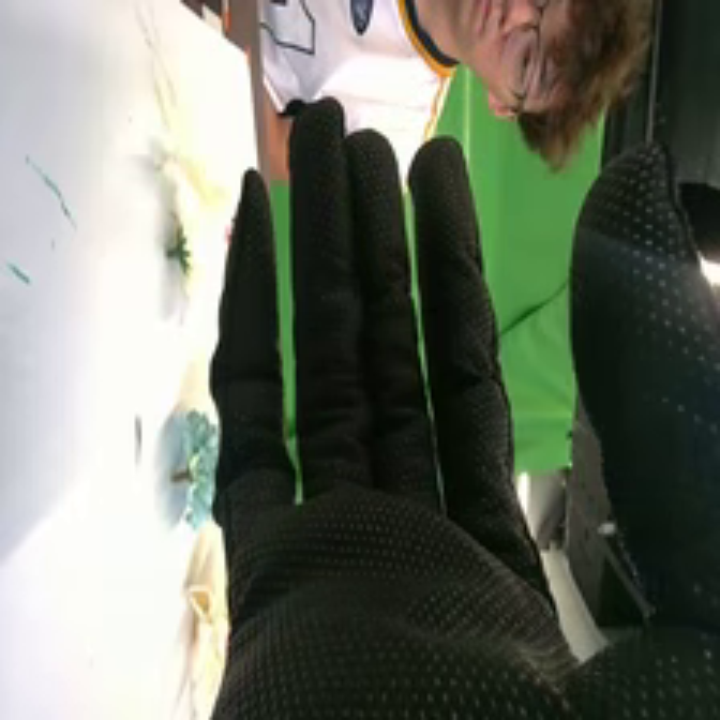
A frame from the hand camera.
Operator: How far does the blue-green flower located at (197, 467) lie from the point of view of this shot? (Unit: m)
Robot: approximately 0.224 m
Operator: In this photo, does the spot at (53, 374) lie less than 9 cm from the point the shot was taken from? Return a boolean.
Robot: false
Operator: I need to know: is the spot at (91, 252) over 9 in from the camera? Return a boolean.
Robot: false
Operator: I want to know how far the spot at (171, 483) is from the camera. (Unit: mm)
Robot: approximately 231 mm
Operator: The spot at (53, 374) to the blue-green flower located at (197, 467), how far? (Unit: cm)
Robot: approximately 8.4 cm
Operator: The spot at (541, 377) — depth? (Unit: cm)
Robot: approximately 139.4 cm
